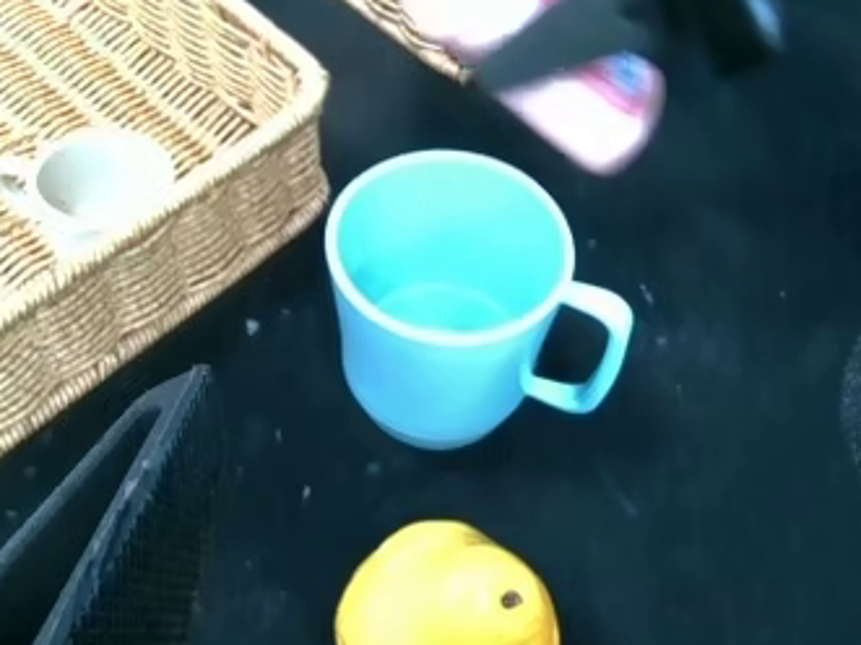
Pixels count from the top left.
Query: What would you say the width of the light blue mug is?
Result: Something like 7.7 centimeters.
Query: Could you check which is nearer to the camera, the light blue mug or the yellow pear-like fruit?
Result: The yellow pear-like fruit sits closer.
